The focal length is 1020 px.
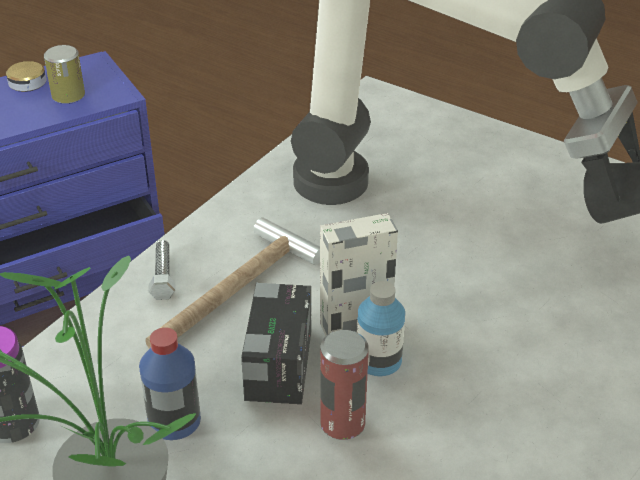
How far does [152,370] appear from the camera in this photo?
3.706 ft

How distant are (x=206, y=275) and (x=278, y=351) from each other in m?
0.26

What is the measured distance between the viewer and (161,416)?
3.817ft

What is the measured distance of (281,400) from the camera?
1229 millimetres

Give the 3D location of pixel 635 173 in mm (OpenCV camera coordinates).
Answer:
(411, -87, 1329)

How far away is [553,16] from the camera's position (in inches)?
47.74

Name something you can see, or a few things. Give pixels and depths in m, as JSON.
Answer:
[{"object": "can", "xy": [343, 384], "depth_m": 1.124}, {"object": "box", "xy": [277, 343], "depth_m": 1.204}]

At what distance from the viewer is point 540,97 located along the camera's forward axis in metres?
3.46

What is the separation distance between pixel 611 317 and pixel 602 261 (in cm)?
11.5

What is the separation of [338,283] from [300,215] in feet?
0.93

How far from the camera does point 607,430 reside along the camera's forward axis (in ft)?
3.94

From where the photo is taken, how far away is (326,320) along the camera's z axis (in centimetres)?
129.8

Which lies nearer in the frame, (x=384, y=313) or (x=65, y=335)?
(x=65, y=335)

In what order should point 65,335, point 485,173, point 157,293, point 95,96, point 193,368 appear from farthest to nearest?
point 95,96 → point 485,173 → point 157,293 → point 193,368 → point 65,335

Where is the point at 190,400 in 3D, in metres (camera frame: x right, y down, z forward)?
(-0.148, 0.183, 1.164)

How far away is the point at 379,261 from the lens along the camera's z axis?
4.109 feet

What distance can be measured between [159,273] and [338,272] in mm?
276
